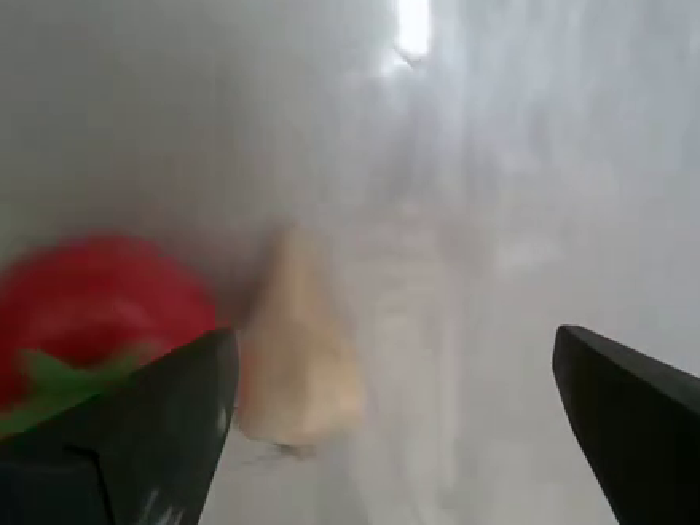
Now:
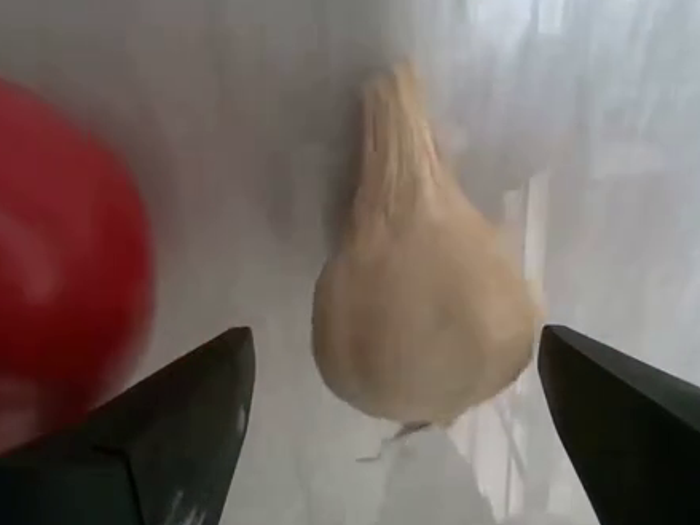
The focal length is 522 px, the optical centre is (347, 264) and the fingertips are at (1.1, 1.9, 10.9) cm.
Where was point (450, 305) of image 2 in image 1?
[291, 370]
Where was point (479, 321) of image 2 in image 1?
[304, 380]
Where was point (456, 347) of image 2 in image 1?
[291, 396]
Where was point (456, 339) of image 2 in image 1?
[292, 391]
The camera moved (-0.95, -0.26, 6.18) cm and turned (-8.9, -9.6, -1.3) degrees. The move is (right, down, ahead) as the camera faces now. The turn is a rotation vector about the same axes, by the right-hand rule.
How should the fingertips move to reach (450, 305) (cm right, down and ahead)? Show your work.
Same point in image 1: (291, 370)
Lens distortion: small
With the camera's turn undone = (291, 370) rotated by (8.9, 9.6, 1.3) degrees = (378, 287)
Disparity in x = 378 - 450 = -72 px
Pixels from centre = 378 - 347 = 31 px
Depth = (focal length · move right - pixels from centre · move ahead) / disparity = (522 · (-0.95) - 31 · 6.18) / (-72) = (-495.9 - 191.58) / (-72) = -687.48 / (-72) = 9.5 cm
Right of the camera = (x - centre x) · depth / focal length = (450 - 347) · 9.5 / 522 = 1.9 cm
Down from the camera = (y - centre y) · depth / focal length = (305 - 264) · 9.5 / 522 = 0.7 cm
Offset = (right, down, depth) - fingertips = (1.9, 0.7, 9.5) - (1.1, 1.9, 10.9) = (0.8, -1.2, -1.4) cm
Would closing now pinch that exact spot? maybe
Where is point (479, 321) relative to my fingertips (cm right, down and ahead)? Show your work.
Same point in image 1: (304, 380)
Lens distortion: small
With the camera's turn undone = (304, 380) rotated by (8.9, 9.6, 1.3) degrees = (390, 297)
Disparity in x = 390 - 479 = -89 px
Pixels from centre = 390 - 347 = 43 px
Depth = (focal length · move right - pixels from centre · move ahead) / disparity = (522 · (-0.95) - 43 · 6.18) / (-89) = (-495.9 - 265.74) / (-89) = -761.64 / (-89) = 8.6 cm
Right of the camera = (x - centre x) · depth / focal length = (479 - 347) · 8.6 / 522 = 2.2 cm
Down from the camera = (y - centre y) · depth / focal length = (321 - 264) · 8.6 / 522 = 0.9 cm
Offset = (right, down, depth) - fingertips = (2.2, 0.9, 8.6) - (1.1, 1.9, 10.9) = (1.1, -1.0, -2.3) cm
Would closing now pinch that exact spot? maybe
